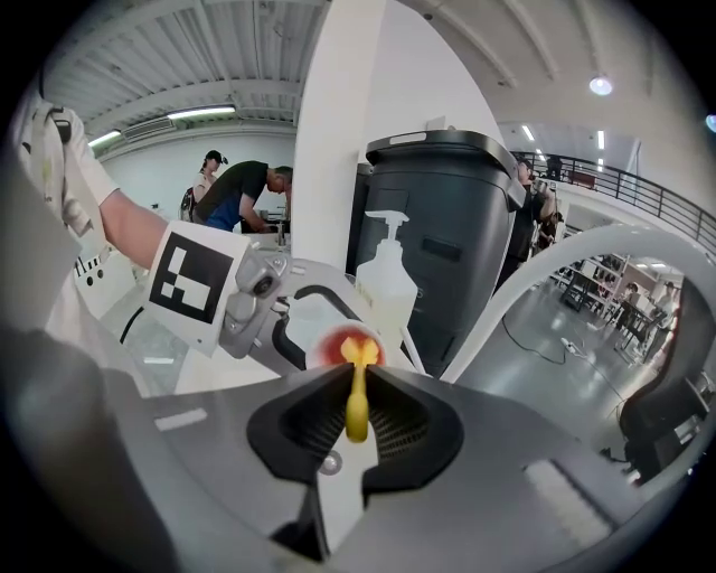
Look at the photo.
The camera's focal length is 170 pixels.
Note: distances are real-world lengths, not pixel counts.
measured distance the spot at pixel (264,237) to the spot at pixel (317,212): 719 mm
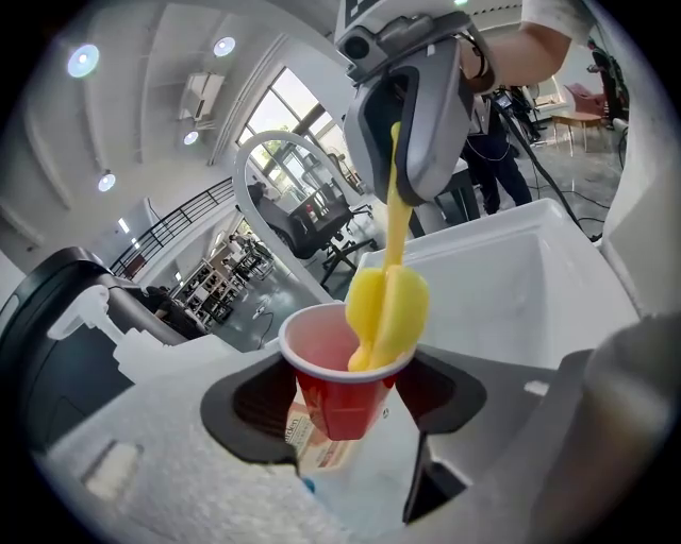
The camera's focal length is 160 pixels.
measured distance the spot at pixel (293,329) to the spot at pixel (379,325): 48 mm
